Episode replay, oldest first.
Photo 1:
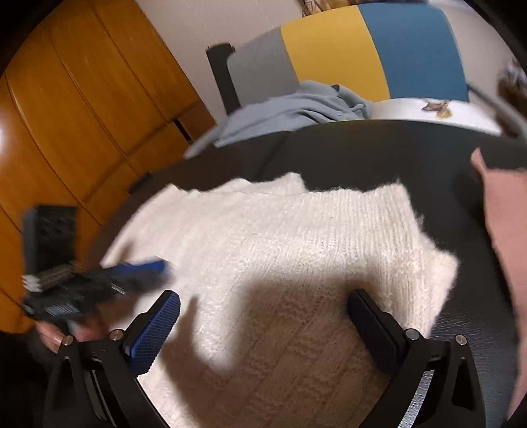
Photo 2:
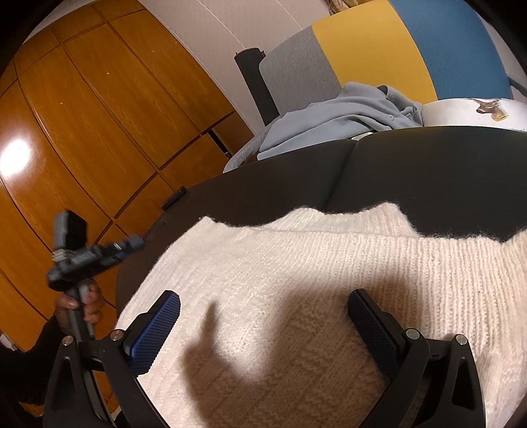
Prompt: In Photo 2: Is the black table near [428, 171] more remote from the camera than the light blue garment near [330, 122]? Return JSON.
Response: {"result": false}

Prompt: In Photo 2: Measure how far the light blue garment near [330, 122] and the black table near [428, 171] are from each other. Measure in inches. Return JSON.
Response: {"result_in": 18.6}

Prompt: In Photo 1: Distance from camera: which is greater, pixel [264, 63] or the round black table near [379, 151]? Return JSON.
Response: {"result": "pixel [264, 63]"}

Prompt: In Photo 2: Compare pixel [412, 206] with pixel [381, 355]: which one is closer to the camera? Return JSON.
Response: {"result": "pixel [381, 355]"}

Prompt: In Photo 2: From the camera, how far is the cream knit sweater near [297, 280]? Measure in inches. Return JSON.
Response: {"result_in": 5.3}

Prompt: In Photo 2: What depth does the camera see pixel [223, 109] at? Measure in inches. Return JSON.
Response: {"result_in": 50.7}

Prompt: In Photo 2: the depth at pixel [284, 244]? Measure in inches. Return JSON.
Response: {"result_in": 6.8}

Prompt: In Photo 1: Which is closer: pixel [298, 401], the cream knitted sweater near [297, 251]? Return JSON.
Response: {"result": "pixel [298, 401]"}

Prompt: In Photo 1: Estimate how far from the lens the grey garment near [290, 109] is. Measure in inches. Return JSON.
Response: {"result_in": 24.6}

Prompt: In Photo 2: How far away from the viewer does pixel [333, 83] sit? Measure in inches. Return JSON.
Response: {"result_in": 24.7}

